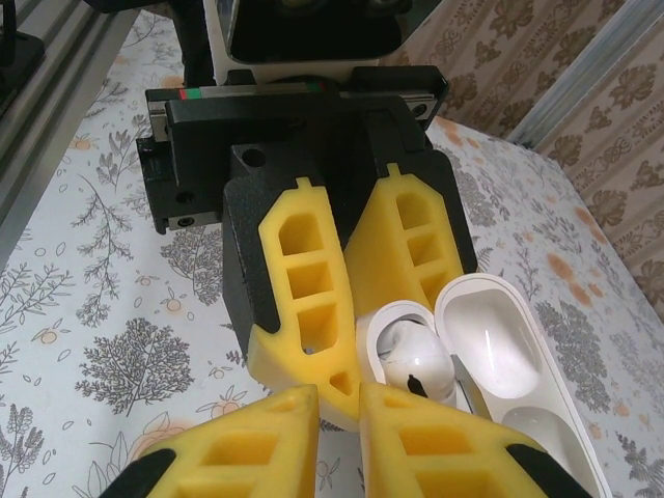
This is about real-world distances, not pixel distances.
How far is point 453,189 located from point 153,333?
0.22 meters

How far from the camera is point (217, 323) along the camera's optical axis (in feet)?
0.92

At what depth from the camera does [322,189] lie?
105mm

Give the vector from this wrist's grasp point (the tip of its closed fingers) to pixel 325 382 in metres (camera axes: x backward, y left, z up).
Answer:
(-0.002, 0.003, 0.004)

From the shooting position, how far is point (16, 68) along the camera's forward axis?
1.121 ft

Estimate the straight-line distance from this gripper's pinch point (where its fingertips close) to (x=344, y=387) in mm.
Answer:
6

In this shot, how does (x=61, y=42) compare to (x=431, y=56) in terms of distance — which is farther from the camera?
(x=431, y=56)

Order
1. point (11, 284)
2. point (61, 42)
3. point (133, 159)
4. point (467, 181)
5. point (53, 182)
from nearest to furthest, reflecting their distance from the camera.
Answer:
point (11, 284), point (53, 182), point (133, 159), point (61, 42), point (467, 181)

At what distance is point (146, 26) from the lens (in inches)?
18.59

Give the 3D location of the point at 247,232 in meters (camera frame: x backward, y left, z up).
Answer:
(-0.097, 0.021, 0.004)

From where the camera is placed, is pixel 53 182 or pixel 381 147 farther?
pixel 53 182

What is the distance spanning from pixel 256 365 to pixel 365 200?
2.18 inches

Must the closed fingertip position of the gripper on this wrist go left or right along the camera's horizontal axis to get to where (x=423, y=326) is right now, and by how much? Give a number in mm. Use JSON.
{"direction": "right", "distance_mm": 20}

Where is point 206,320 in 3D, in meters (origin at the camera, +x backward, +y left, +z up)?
(-0.280, 0.089, -0.049)

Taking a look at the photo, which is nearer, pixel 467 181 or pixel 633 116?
pixel 467 181

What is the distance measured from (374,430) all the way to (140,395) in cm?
21.1

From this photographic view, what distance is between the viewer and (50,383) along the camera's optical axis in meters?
0.22

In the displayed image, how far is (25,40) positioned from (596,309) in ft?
2.18

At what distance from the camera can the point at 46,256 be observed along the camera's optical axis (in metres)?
0.26

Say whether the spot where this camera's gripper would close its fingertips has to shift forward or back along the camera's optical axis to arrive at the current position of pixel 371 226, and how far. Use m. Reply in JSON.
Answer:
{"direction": "forward", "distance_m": 0.026}

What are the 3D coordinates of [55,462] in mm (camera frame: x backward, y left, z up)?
(-201, 140, -107)

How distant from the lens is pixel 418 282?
10.8 cm

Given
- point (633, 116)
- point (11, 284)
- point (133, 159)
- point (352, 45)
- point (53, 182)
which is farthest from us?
point (633, 116)

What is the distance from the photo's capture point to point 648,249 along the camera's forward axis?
0.57 m

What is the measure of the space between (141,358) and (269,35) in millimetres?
225

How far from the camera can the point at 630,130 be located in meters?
0.62

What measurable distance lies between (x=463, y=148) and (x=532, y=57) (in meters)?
0.23
